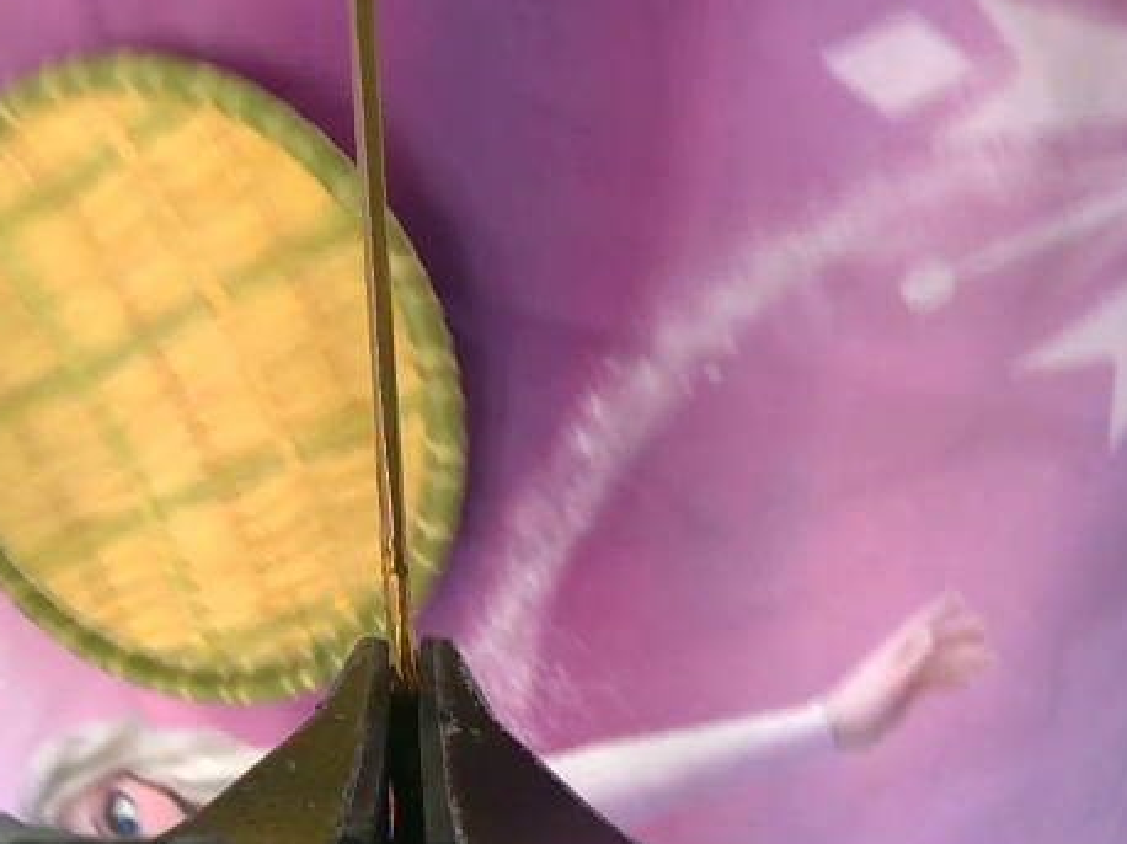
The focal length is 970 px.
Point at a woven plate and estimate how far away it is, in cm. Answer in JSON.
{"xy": [134, 370], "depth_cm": 27.5}
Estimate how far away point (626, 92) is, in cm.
21.1
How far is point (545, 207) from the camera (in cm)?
22.4
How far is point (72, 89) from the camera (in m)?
0.24
